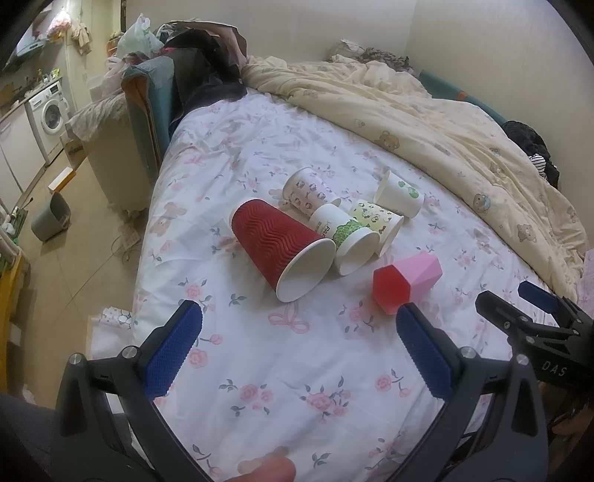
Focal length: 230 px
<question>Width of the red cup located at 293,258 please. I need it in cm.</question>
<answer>7.0 cm</answer>
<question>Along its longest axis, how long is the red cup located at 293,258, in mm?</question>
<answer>134 mm</answer>
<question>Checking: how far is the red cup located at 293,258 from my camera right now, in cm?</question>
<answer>21.6 cm</answer>
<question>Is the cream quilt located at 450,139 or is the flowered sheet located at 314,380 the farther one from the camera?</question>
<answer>the cream quilt</answer>
